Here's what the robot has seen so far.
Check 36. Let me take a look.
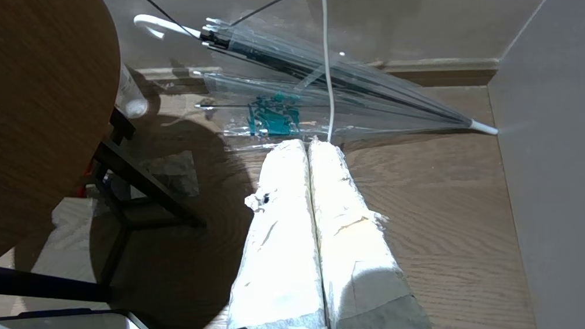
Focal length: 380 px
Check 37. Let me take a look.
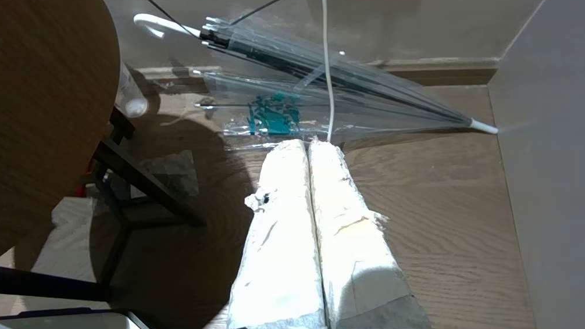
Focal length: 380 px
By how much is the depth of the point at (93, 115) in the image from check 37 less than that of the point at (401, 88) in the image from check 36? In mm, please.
428 mm
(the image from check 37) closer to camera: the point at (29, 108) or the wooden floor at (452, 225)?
The point at (29, 108)
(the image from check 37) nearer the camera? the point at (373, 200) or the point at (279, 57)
The point at (279, 57)
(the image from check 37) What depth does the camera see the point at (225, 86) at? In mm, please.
710 mm
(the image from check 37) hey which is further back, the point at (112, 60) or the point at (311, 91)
The point at (311, 91)
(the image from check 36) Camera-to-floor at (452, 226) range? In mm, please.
751 mm
